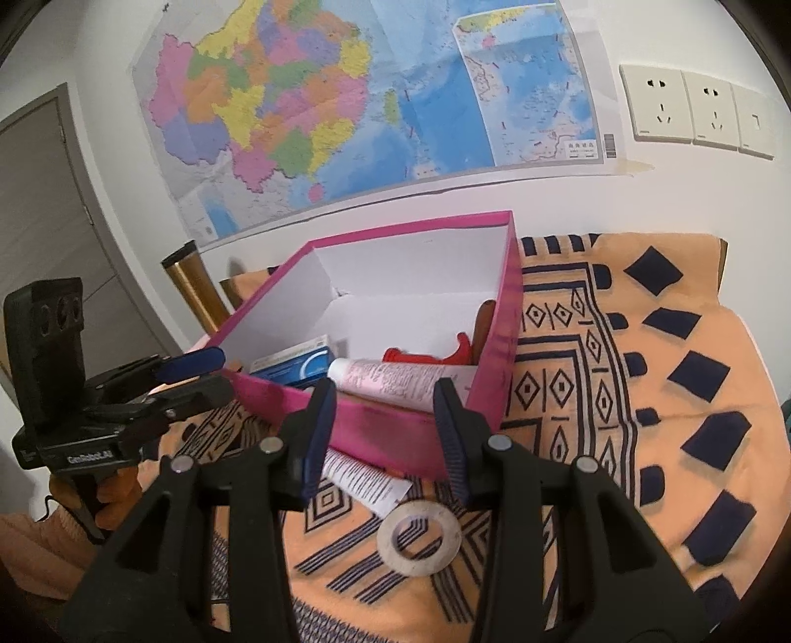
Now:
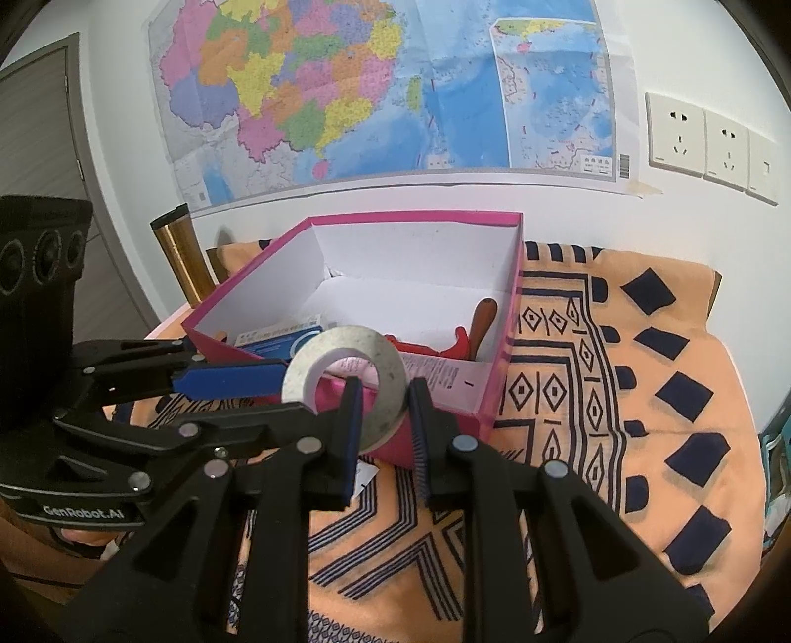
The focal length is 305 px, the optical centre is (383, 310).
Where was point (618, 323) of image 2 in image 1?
[625, 308]
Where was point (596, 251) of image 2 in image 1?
[594, 237]
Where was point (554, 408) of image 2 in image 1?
[561, 404]
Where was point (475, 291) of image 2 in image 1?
[476, 295]
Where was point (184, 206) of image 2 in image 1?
[191, 243]
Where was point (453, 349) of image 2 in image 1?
[455, 356]
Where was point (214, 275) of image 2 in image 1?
[230, 305]
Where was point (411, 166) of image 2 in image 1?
[399, 179]
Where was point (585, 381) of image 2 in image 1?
[592, 373]
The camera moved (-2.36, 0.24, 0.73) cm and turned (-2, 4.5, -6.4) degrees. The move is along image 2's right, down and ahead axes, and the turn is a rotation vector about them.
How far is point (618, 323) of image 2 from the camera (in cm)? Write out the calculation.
Same point in image 1: (625, 308)
Lens distortion: too large to triangulate
Estimated depth ~ 27.6 cm
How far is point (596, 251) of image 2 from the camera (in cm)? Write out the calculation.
Same point in image 1: (594, 237)
Lens distortion: too large to triangulate
Estimated depth ~ 28.5 cm
